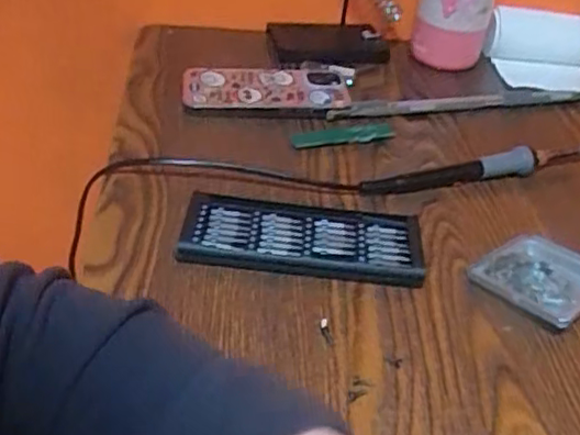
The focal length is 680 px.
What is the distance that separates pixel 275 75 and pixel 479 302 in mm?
290

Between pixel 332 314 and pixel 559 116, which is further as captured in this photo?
pixel 559 116

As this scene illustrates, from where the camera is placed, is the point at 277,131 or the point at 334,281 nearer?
the point at 334,281

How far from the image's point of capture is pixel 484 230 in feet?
1.575

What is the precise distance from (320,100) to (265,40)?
5.39 inches

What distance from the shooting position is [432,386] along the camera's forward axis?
364mm

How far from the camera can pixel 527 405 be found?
1.178ft

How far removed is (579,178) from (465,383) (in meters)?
0.261

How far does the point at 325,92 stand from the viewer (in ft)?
1.913

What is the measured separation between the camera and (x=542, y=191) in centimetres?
53.6

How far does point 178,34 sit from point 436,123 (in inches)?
11.26

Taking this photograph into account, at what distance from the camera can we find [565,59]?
66.0cm

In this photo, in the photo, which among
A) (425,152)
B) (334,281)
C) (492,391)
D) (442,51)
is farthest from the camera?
(442,51)

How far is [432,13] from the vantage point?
0.610m

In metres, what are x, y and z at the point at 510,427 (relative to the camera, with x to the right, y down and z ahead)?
(0.113, 0.108, 0.345)

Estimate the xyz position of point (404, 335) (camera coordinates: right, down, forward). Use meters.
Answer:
(0.066, 0.068, 0.390)

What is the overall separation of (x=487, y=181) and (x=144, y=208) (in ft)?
0.837

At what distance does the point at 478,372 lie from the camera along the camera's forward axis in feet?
1.220

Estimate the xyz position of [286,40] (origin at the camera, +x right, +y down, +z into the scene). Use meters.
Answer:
(-0.003, -0.173, 0.676)

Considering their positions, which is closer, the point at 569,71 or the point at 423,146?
the point at 423,146

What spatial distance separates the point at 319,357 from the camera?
1.228 ft

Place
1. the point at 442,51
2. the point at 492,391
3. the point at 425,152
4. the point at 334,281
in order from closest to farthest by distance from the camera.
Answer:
the point at 492,391 → the point at 334,281 → the point at 425,152 → the point at 442,51

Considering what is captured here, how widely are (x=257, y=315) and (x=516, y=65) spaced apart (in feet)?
1.340
